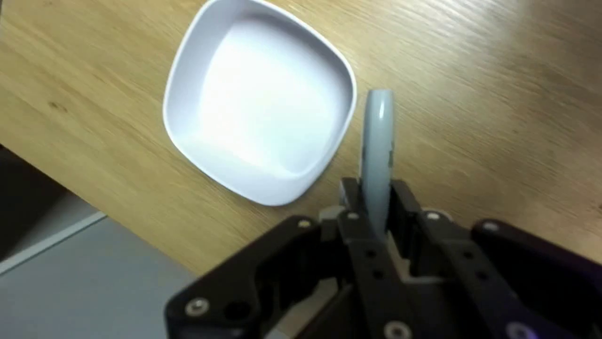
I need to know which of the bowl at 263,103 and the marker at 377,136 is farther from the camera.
The bowl.
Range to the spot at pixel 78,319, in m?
About 0.723 meters.
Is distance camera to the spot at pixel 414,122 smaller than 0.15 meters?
No.
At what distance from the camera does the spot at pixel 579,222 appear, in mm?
About 337 millimeters.
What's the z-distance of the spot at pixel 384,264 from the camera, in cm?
About 9.3 centimeters.
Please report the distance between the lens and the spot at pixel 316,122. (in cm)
About 37.5 centimeters.
